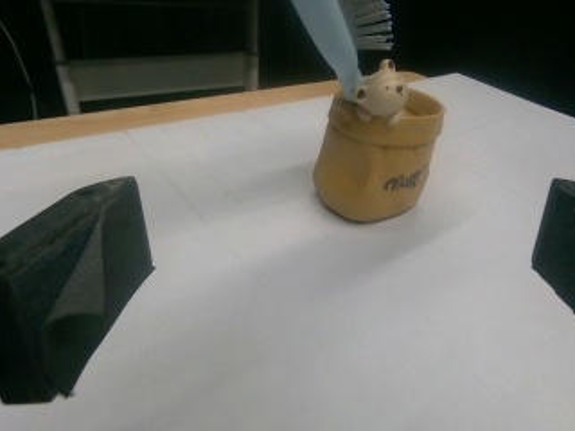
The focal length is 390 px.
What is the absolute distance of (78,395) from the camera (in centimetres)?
16.3

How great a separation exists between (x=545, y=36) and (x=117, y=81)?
1470 millimetres

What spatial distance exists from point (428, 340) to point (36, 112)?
1.663m

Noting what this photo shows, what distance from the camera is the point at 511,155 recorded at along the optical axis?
1.252ft

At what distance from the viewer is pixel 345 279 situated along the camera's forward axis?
22.5cm

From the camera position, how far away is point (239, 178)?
0.309 m

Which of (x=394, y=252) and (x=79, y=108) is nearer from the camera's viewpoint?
(x=394, y=252)

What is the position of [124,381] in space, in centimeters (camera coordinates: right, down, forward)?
(-6.8, 7.0, 16.9)

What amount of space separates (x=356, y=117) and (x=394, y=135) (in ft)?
0.084

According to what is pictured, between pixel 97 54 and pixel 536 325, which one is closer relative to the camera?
pixel 536 325

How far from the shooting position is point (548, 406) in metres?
0.164

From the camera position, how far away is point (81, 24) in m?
1.426

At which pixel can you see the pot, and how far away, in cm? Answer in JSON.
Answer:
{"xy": [378, 166], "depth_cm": 24.2}

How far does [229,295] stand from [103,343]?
0.201ft

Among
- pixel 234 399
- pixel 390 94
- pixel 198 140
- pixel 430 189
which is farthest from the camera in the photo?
pixel 198 140

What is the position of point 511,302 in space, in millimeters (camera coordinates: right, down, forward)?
(131, 51, 215)

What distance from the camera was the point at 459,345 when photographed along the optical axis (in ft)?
0.624

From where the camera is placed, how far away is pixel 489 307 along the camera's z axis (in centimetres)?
21.2
